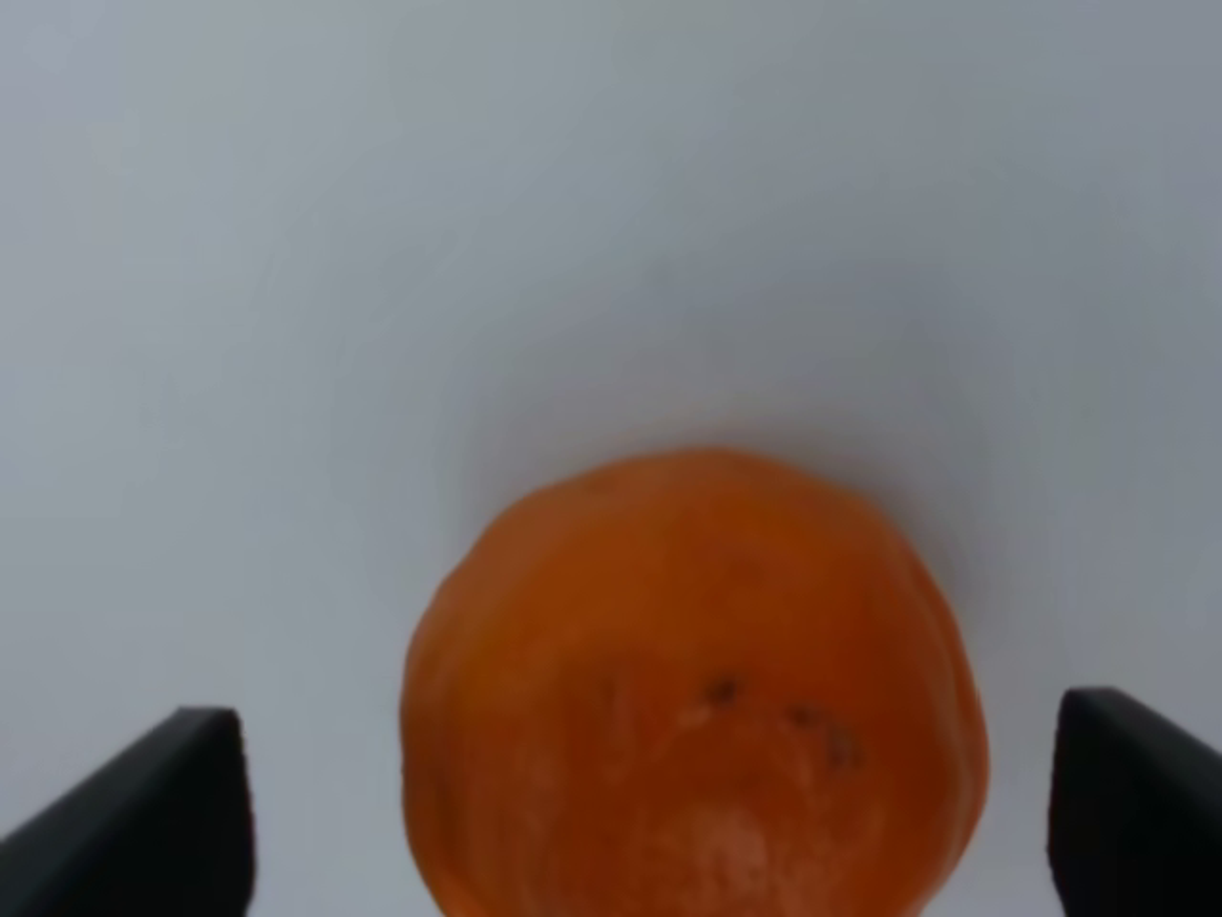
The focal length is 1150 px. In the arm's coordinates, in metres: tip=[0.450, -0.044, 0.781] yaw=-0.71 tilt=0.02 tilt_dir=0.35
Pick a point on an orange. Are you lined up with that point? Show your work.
Orange: pixel (690, 692)
Spot straight below the gripper: (651, 758)
Error right in the image ~ 0.003 m
Error up in the image ~ 0.005 m
Image right, in the arm's axes = (cos(yaw), sin(yaw)) = (cos(-0.71), sin(-0.71)) = (0.758, -0.652)
Image up, in the arm's axes = (-sin(yaw), cos(yaw)) = (0.652, 0.758)
Move = error right * image right + error up * image up = 0.003 * (0.758, -0.652) + 0.005 * (0.652, 0.758) = (0.006, 0.002) m
New position = tip + move = (0.450, -0.044) + (0.006, 0.002) = (0.456, -0.042) m
Length of the move = sqrt(0.006**2 + 0.002**2) = 0.006 m
Lined up (within 0.02 m)? 0.006 < 0.02, so yes
